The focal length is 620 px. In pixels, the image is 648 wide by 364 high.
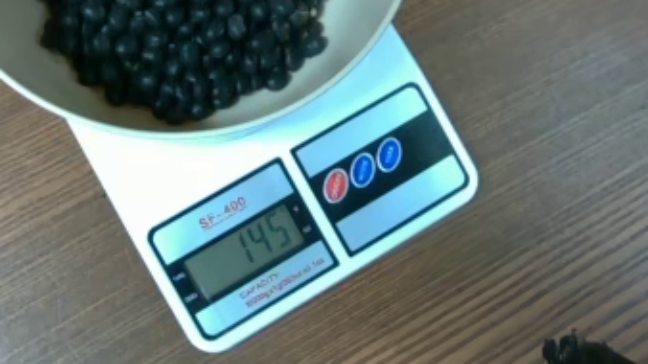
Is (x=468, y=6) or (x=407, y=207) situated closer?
(x=407, y=207)

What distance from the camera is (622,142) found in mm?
329

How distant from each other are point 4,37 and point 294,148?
12.7cm

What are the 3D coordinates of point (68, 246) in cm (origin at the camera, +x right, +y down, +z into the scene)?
(-11.8, 3.0, 28.1)

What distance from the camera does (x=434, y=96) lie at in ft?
0.96

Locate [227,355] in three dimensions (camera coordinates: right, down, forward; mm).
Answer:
(-45, 79, 287)

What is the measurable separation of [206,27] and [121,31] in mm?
33

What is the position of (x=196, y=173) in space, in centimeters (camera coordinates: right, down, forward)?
(-5.6, -0.4, 27.1)

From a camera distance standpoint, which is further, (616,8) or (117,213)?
(616,8)

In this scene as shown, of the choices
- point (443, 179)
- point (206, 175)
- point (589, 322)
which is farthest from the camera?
point (589, 322)

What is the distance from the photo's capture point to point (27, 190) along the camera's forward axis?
28.0 cm

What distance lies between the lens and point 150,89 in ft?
0.80

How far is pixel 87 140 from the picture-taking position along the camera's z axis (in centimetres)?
26.6

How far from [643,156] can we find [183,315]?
0.24 meters

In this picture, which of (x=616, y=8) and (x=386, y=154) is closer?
(x=386, y=154)

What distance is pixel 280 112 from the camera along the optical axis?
0.20 metres

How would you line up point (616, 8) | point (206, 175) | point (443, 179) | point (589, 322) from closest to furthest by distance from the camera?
point (206, 175) < point (443, 179) < point (589, 322) < point (616, 8)

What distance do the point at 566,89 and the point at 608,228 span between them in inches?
2.89

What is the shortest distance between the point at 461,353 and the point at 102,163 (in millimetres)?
188

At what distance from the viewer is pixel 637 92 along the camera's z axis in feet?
1.09

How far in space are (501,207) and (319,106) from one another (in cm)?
10.6

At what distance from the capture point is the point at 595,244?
32.0cm

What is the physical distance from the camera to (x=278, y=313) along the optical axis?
277 mm
